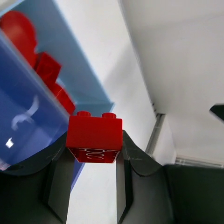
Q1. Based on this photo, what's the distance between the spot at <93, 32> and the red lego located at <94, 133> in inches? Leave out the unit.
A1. 11.4

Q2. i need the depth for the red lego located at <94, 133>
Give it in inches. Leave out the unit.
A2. 4.1

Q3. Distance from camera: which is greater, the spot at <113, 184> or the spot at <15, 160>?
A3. spot at <113, 184>

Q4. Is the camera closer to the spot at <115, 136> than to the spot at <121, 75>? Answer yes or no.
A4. Yes.

